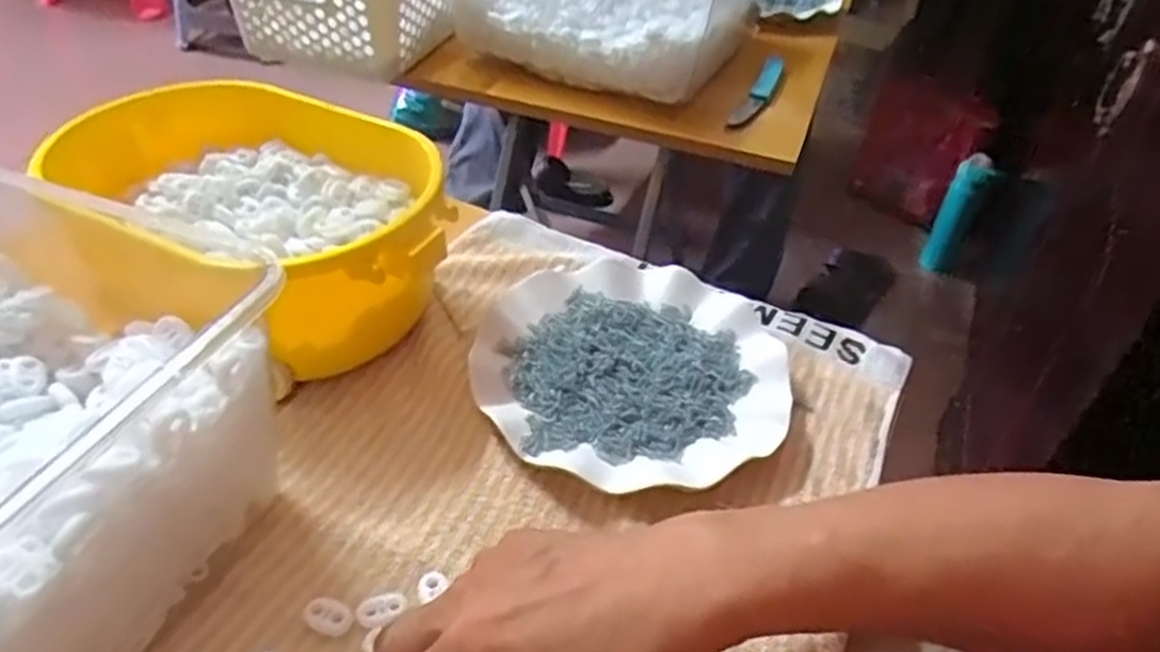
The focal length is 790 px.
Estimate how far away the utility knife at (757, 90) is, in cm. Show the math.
Edges: (781, 57), (735, 129)
Physical span across the view ≈ 8.9 cm
Apparent span = sqrt((781 - 735)^2 + (129 - 57)^2) = 85 px
Depth = focal length * physical span / apparent span = 790 * 8.9 / 85 = 82.7 cm
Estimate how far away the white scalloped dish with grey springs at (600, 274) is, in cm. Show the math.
Edges: (467, 374), (788, 374)
Physical span across the view ≈ 19.3 cm
Apparent span = 788 - 467 = 321 px
Depth = focal length * physical span / apparent span = 790 * 19.3 / 321 = 47.5 cm
